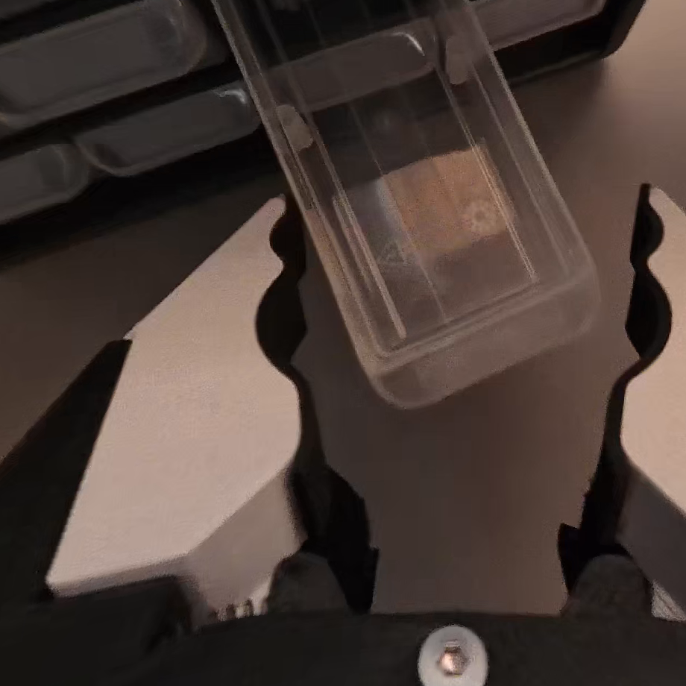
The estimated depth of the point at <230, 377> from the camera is 9.0 cm.
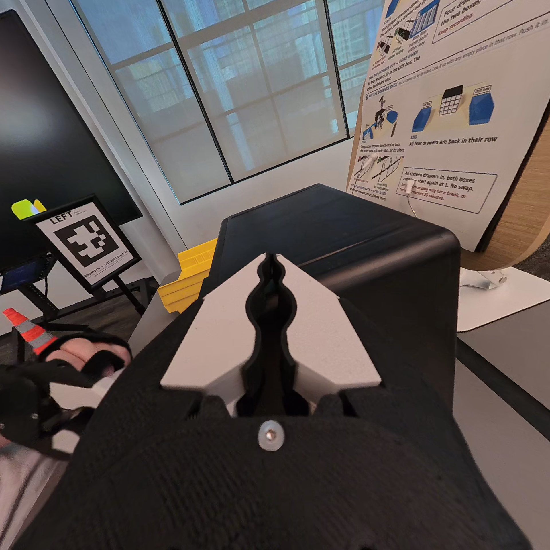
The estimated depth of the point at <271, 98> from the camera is 258.4 cm.
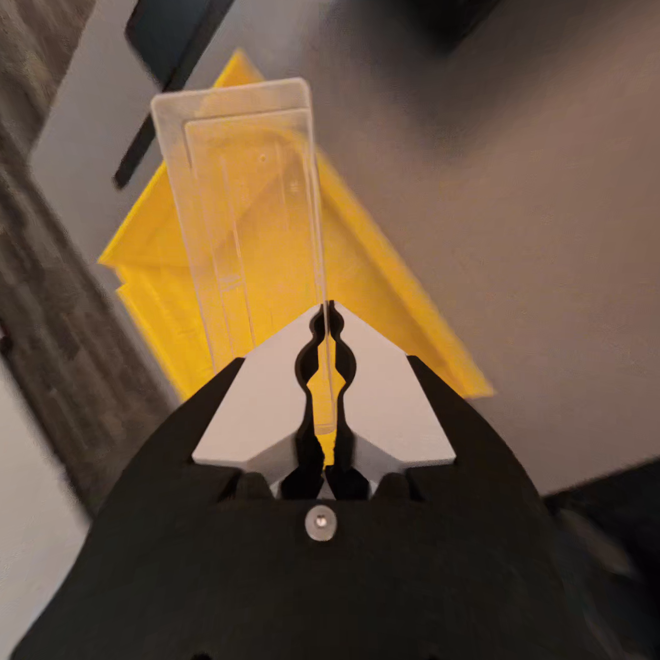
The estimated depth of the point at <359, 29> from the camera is 25.0 cm.
